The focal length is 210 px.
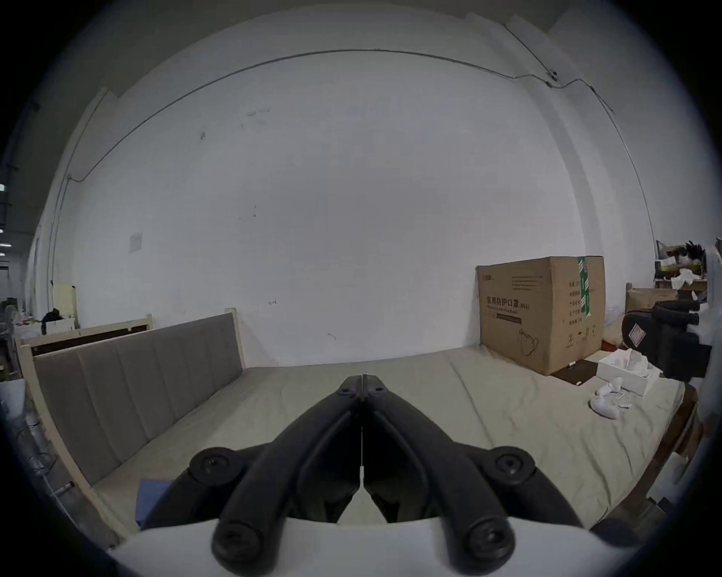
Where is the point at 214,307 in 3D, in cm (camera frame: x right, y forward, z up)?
(-95.6, 118.7, -11.5)

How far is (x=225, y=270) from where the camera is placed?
1.19m

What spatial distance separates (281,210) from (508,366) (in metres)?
1.50

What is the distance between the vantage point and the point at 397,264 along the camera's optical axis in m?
1.22

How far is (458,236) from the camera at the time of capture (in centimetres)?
123.0

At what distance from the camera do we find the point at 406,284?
48.27 inches

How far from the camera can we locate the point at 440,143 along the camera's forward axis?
120.5 cm

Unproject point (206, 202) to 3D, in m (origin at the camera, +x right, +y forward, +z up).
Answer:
(-1.091, 1.170, 0.613)

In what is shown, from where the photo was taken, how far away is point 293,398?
0.79 m

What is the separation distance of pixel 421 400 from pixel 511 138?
6.682 feet

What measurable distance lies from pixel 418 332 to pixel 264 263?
1007mm

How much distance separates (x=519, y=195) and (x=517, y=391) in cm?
140.2

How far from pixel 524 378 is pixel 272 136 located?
2.02 metres

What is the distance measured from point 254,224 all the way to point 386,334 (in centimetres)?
105.7

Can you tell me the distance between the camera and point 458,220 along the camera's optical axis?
122.7 cm

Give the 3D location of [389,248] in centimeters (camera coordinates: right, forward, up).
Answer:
(16.3, 121.8, 23.6)

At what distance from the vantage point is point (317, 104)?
1174mm

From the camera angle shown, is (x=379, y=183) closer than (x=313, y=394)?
No

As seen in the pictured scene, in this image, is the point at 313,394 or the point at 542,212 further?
the point at 542,212

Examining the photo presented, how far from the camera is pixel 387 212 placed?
1.21 metres
